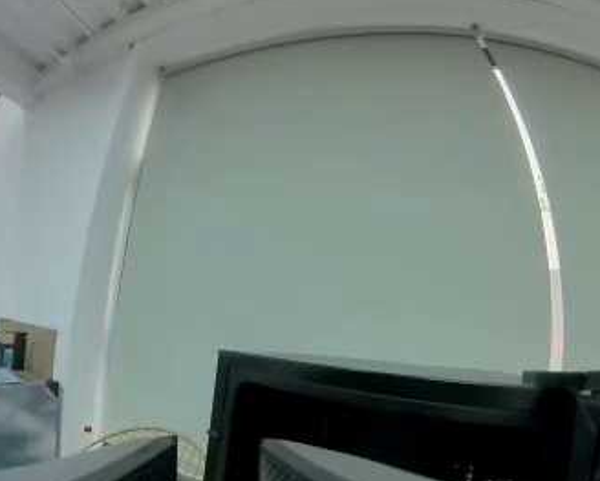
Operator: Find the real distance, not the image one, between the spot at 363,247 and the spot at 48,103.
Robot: 230.6 centimetres
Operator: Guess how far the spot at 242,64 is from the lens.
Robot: 139.7 centimetres
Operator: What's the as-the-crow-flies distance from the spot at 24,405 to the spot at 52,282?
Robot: 56.1 centimetres
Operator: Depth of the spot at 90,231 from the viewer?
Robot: 96.2 centimetres
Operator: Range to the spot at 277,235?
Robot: 103.6 centimetres
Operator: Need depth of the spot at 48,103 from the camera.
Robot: 146.9 centimetres
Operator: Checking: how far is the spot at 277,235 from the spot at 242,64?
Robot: 100.1 centimetres
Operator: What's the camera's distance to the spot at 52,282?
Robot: 88.8 centimetres
